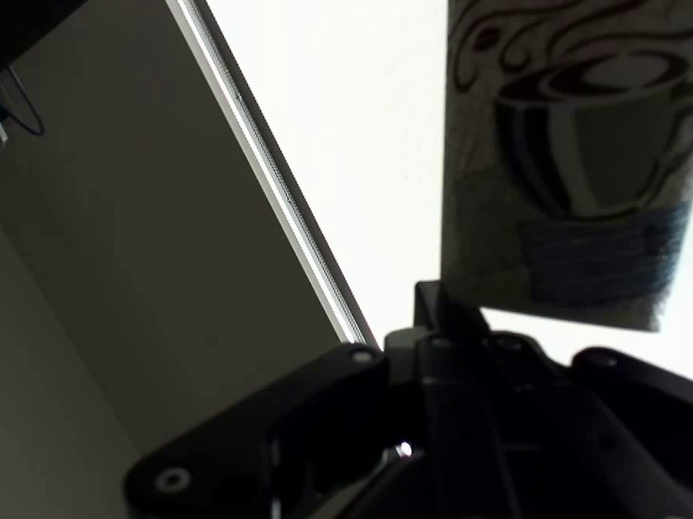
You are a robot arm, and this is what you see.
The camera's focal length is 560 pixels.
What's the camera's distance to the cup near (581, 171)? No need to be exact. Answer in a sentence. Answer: The distance from the camera to the cup near (581, 171) comes out to 0.11 m.
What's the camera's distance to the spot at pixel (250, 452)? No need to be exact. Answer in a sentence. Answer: The distance from the camera to the spot at pixel (250, 452) comes out to 0.09 m.
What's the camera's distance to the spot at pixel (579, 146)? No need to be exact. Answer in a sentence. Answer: The distance from the camera to the spot at pixel (579, 146) comes out to 0.11 m.
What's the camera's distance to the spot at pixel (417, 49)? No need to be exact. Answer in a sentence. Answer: The distance from the camera to the spot at pixel (417, 49) comes out to 0.90 m.
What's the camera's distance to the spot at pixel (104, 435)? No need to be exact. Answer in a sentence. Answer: The distance from the camera to the spot at pixel (104, 435) comes out to 1.29 m.
